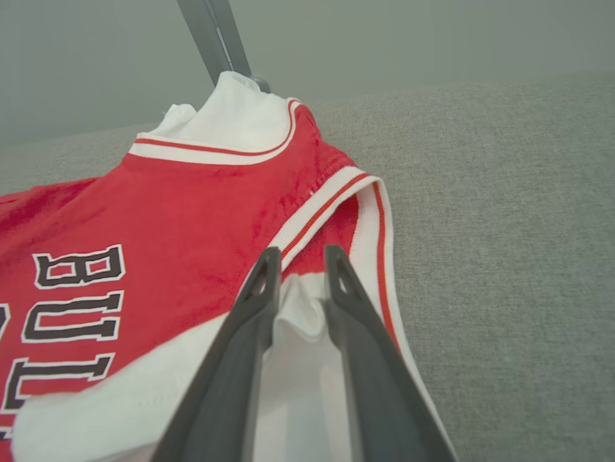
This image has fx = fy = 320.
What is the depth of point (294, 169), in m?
0.186
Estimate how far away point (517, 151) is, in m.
0.190
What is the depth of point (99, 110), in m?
0.629
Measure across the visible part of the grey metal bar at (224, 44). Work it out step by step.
Physical size ≈ 7.2 cm
Endpoints: (201, 56), (239, 38)
Apparent size = √((239 - 201)² + (56 - 38)²) = 42 px
